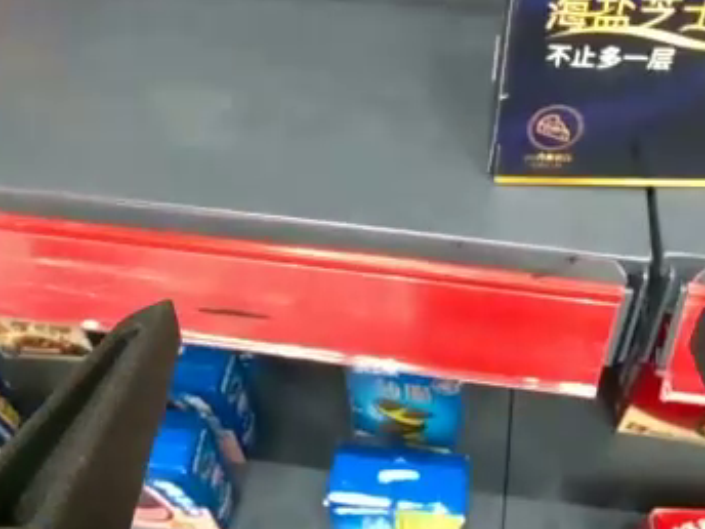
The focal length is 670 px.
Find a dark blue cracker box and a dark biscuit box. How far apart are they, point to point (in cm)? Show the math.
Dark blue cracker box: at (398, 489), depth ≈ 45.9 cm
Dark biscuit box: at (685, 80), depth ≈ 19.7 cm
Offset across the image ≈ 19.5 cm
Depth offset = 45.9 − 19.7 = 26.2 cm
Straight-line distance = √(offset across the image² + depth offset²) = √(19.5² + 26.2²) = 32.7 cm
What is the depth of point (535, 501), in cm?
58.5
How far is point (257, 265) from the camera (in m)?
0.221
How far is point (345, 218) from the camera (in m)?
0.222
